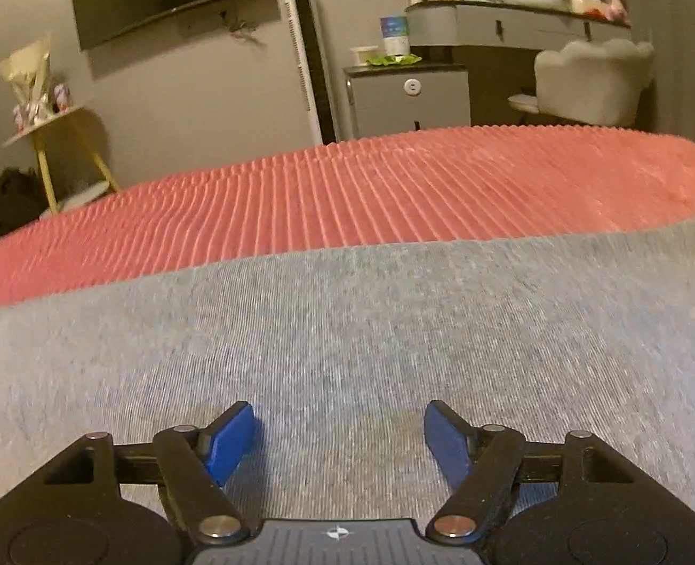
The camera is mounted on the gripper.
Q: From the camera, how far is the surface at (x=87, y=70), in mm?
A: 1504 millimeters
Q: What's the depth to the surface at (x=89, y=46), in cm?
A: 136.9 centimeters
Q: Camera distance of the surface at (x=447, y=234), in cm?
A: 28.8 centimeters
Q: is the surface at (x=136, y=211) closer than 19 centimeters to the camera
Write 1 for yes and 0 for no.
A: 0
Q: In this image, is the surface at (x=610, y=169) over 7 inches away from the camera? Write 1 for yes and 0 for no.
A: 1
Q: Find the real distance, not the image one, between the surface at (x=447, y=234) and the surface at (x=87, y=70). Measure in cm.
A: 210.9 centimeters
